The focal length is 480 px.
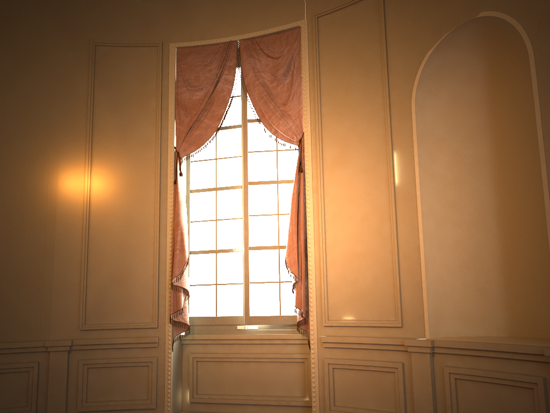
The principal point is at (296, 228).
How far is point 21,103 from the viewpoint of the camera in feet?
14.7

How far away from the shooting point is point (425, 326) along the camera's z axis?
11.4 feet

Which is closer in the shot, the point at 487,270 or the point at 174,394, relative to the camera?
the point at 487,270

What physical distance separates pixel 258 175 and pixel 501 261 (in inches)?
89.6

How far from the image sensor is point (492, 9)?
3255 millimetres

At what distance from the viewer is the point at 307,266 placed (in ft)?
13.8

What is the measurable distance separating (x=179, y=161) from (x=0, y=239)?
172cm

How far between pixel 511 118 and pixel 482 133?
0.78 ft

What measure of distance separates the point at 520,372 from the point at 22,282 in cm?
409

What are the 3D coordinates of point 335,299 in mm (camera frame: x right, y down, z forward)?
(324, 592, 3963)

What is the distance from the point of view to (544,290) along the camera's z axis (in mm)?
3258

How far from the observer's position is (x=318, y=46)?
4.33 meters

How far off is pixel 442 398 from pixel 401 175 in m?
1.67

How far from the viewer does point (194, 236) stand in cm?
474

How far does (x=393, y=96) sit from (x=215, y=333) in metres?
2.67

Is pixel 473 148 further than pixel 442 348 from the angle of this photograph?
Yes

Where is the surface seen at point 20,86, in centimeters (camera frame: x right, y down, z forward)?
(-262, -134, 450)

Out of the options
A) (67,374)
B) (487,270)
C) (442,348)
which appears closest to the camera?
(442,348)

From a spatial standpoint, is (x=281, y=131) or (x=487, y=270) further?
(x=281, y=131)

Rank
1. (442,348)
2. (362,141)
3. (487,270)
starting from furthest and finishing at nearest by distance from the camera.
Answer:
(362,141) > (487,270) > (442,348)

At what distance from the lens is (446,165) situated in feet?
12.3

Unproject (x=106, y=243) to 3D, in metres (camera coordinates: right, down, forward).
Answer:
(-1.80, 0.14, 4.48)

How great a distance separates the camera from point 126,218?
4529 millimetres
